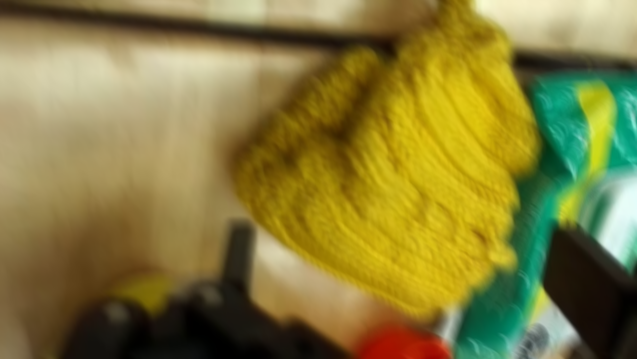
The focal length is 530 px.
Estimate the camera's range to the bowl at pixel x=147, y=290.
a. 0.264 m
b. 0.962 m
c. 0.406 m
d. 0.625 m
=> a
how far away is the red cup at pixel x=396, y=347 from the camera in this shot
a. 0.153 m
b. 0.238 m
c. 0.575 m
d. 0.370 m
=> d
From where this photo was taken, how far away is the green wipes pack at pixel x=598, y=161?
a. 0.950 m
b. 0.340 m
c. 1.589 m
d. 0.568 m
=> b
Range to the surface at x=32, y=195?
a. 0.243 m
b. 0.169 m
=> a
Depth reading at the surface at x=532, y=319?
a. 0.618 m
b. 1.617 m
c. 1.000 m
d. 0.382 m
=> d
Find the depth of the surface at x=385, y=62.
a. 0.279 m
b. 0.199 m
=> a
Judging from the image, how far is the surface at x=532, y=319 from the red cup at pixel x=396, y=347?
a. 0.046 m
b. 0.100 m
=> b
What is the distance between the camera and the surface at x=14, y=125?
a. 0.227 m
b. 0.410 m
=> a
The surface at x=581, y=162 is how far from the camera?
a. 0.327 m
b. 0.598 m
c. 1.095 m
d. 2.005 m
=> a
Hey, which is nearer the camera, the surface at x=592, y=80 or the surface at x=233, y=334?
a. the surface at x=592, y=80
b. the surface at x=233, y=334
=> b
